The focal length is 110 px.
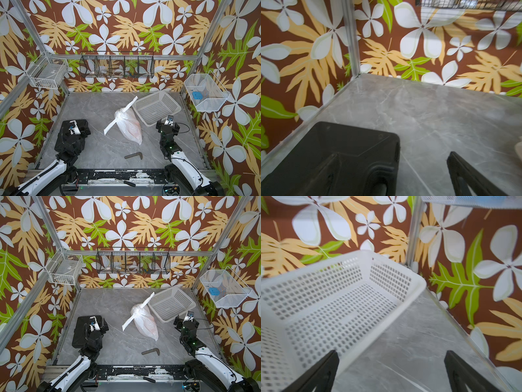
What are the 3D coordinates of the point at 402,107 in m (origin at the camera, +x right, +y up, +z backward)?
(0.041, -0.031, -0.386)

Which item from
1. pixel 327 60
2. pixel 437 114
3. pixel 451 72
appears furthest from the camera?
pixel 451 72

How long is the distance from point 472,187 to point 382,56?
0.560m

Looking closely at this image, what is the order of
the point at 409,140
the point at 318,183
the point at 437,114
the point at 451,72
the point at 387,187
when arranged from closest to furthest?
the point at 318,183, the point at 387,187, the point at 409,140, the point at 437,114, the point at 451,72

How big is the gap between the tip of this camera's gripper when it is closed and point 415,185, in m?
0.165

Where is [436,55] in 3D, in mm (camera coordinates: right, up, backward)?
(209, 184, -496)

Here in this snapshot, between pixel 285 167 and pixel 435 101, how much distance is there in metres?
0.428

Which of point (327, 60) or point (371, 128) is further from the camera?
point (327, 60)

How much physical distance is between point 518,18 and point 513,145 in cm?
40.3

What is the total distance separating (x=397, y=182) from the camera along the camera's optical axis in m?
0.214

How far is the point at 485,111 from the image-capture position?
15.33 inches

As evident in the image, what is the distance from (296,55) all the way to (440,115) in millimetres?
463

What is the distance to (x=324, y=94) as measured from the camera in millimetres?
436

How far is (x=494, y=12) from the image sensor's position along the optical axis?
0.378 m

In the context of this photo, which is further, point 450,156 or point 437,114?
point 437,114

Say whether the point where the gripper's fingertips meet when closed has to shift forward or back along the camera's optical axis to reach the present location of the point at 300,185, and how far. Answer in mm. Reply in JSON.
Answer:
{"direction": "back", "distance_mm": 33}

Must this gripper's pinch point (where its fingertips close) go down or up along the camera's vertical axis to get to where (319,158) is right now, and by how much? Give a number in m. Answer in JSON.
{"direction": "down", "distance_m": 0.042}

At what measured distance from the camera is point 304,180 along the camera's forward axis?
67 millimetres

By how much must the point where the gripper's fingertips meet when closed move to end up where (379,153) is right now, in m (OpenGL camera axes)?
(-0.023, -0.040, -0.094)

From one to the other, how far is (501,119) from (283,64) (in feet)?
2.174

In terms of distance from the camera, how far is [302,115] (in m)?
0.362

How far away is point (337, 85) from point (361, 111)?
0.228 meters

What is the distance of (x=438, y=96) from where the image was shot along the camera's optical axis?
1.467 feet

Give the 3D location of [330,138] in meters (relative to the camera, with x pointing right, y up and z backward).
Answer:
(-0.114, -0.072, -0.208)

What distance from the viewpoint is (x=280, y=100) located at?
0.955 feet

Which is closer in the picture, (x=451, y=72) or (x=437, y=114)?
(x=437, y=114)

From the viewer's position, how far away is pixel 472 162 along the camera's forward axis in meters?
0.249
